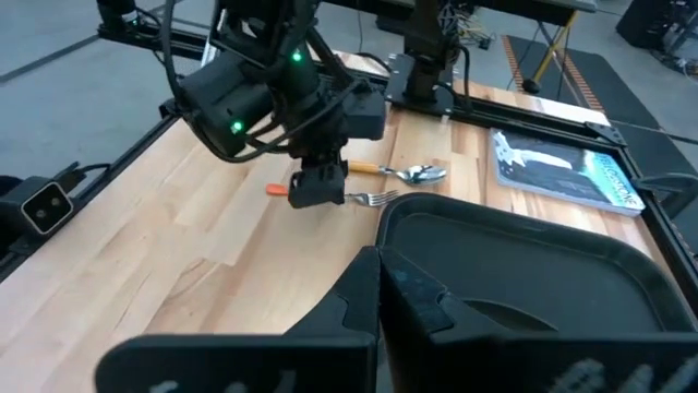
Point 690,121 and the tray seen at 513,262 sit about 383.7 cm from each other.
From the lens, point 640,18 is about 414.7 cm away.
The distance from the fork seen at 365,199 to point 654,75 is 478.9 cm.
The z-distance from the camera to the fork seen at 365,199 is 49.3 cm.
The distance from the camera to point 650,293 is 43.3 cm.
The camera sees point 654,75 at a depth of 373.1 cm.
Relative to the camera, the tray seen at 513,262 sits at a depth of 44.6 cm.
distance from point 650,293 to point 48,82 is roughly 306.2 cm
